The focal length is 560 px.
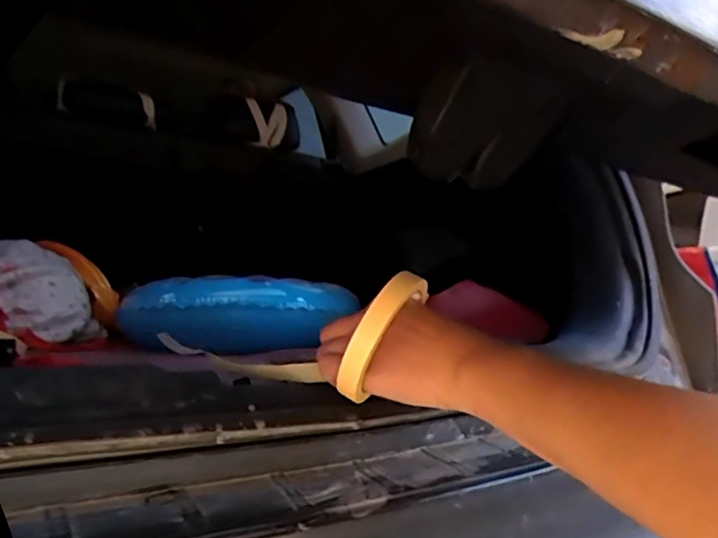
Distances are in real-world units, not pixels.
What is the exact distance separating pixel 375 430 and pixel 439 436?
0.06 metres

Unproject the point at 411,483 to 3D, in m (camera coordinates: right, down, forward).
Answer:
(0.033, 0.136, 0.355)

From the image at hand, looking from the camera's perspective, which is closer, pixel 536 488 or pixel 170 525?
pixel 170 525

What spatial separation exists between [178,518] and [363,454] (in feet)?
0.45

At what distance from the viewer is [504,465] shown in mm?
402

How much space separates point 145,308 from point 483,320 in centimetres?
60.2

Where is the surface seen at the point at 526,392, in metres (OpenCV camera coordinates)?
(0.085, 0.063, 0.285)

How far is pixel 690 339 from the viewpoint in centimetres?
77.5

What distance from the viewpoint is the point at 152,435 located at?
31.2 centimetres

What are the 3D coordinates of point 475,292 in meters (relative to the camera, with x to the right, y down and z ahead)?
(0.234, 0.048, 1.119)

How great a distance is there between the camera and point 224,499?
312 mm

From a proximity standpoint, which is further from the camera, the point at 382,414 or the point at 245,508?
the point at 382,414

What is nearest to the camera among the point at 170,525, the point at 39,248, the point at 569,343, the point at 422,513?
the point at 170,525

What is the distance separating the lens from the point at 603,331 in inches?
29.11

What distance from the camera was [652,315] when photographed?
75.4 cm

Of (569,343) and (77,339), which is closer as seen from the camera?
(569,343)

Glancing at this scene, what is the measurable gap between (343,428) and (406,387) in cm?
5.7

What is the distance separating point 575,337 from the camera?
2.418 feet

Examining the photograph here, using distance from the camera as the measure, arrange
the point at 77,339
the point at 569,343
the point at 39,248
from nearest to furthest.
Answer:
the point at 569,343 < the point at 77,339 < the point at 39,248

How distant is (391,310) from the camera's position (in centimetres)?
34.7

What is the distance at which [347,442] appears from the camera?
0.38 metres

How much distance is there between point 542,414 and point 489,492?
0.423 ft

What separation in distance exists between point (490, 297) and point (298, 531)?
85.9 cm
